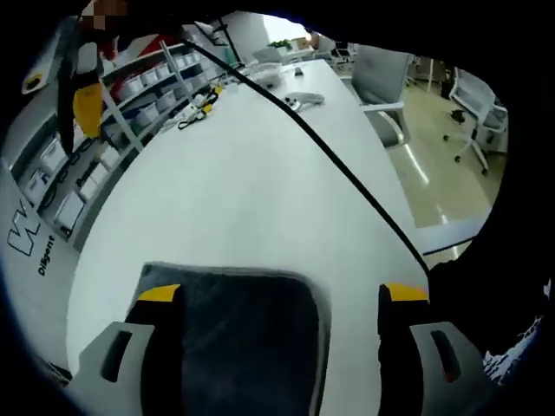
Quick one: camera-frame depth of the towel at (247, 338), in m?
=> roughly 0.170 metres
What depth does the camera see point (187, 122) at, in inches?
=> roughly 30.8 inches
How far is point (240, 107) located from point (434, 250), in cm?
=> roughly 78.5 centimetres
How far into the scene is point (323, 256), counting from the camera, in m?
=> roughly 0.221 metres
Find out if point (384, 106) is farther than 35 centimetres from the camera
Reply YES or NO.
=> YES
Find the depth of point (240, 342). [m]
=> roughly 0.168 metres
